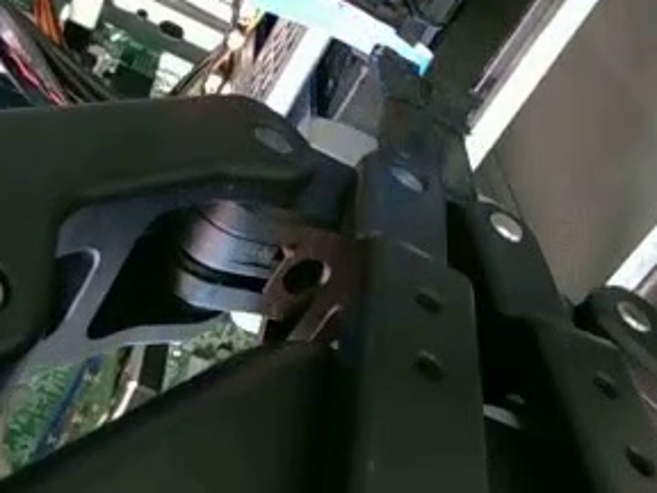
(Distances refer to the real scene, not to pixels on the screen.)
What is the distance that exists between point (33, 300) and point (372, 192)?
0.053m

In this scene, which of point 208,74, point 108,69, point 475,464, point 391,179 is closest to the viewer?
point 475,464

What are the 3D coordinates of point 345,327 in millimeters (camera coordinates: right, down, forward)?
(2, 8, 92)

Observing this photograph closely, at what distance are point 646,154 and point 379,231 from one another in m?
0.148

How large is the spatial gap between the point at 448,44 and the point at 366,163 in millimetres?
60

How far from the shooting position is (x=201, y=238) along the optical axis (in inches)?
4.48

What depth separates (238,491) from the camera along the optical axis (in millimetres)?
73

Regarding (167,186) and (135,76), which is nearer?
(167,186)

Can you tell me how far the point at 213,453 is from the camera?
0.076m

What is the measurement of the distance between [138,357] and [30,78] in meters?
0.111

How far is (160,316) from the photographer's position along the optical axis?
118 mm

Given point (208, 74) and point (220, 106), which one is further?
point (208, 74)

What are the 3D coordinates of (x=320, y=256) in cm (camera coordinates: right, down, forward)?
(-0.1, 0.1, 11.1)

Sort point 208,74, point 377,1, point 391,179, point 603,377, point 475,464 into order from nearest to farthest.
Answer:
1. point 475,464
2. point 603,377
3. point 391,179
4. point 377,1
5. point 208,74

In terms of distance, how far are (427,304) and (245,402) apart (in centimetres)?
2.4

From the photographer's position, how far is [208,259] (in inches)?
4.55

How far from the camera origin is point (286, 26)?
208 millimetres

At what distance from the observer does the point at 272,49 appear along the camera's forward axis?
212mm

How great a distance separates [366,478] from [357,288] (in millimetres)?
28

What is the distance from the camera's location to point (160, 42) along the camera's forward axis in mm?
320

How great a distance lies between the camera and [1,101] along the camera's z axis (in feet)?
1.014

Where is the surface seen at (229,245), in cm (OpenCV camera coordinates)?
(-1.2, 0.0, 11.5)
